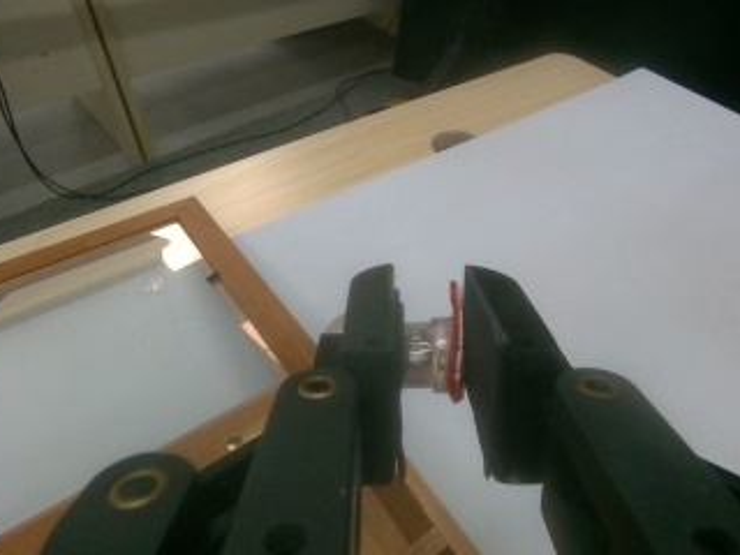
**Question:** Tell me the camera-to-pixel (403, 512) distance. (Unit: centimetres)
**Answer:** 20.4 cm.

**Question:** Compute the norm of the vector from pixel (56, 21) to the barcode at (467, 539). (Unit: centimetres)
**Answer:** Can't see any barcode.

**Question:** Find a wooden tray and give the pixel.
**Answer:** (248, 297)

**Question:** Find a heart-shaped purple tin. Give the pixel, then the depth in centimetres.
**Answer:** Can't see any heart-shaped purple tin.

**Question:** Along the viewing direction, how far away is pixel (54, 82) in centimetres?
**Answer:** 117.8 cm.

